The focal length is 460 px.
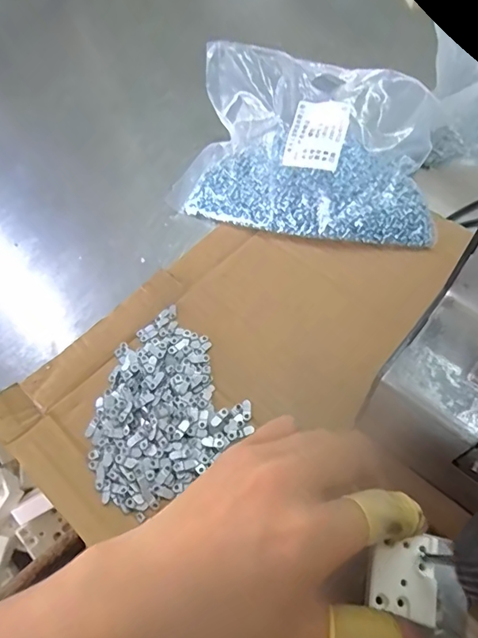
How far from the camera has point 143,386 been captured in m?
0.283

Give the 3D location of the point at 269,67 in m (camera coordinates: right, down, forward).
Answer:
(0.024, -0.201, 0.366)

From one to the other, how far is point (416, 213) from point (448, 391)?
6.68 inches

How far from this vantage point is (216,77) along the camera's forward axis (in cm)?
37.2

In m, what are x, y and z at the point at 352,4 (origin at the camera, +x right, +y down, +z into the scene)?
(0.182, -0.504, 0.731)

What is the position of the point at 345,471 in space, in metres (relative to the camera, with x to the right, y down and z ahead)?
(0.046, 0.066, 0.197)

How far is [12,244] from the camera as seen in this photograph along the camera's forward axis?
0.368 m

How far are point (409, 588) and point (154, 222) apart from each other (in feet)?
0.974

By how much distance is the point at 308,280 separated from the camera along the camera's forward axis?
319 mm

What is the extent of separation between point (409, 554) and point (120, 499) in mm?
152

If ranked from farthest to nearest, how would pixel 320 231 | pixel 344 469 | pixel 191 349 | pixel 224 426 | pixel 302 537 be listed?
pixel 320 231 > pixel 191 349 > pixel 224 426 > pixel 344 469 > pixel 302 537

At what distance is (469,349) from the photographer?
20.6 cm

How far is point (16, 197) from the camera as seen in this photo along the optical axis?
398mm

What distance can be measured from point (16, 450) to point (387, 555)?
212 mm

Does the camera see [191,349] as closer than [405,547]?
No

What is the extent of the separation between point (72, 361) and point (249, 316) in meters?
0.121

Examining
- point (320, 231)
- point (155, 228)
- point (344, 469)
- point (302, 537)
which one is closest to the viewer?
point (302, 537)

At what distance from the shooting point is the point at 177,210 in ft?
1.214

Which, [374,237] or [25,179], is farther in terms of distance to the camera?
[25,179]

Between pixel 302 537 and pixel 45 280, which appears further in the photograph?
pixel 45 280

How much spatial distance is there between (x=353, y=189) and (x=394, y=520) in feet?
0.767

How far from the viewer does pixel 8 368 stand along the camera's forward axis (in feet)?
1.044

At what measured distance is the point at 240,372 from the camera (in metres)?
0.291
